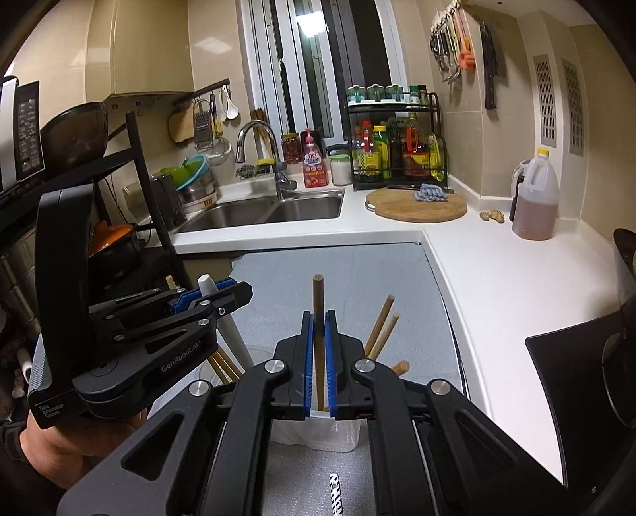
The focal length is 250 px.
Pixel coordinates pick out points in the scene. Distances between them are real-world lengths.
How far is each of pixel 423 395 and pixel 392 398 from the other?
0.014 meters

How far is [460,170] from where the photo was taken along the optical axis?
750 millimetres

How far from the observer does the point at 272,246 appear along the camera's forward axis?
0.705m

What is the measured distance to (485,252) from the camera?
1.538 feet

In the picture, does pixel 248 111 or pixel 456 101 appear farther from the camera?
pixel 248 111

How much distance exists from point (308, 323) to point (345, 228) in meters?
0.579

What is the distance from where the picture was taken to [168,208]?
0.885 meters

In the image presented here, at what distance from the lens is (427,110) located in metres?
0.817

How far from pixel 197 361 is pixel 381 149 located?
3.326 ft

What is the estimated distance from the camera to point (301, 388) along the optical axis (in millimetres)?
72

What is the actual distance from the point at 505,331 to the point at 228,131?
1342 millimetres

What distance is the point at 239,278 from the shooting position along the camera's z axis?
1.993ft

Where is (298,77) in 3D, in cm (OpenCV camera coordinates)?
(-9.9, -93.7, 99.3)

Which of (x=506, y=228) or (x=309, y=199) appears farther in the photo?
(x=309, y=199)

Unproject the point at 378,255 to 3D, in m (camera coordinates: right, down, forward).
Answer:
(0.152, -0.011, 0.602)

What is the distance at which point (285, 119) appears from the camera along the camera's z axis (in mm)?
1137

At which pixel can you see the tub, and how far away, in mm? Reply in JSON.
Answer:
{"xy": [318, 435], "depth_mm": 234}

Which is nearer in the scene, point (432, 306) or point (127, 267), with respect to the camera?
point (432, 306)
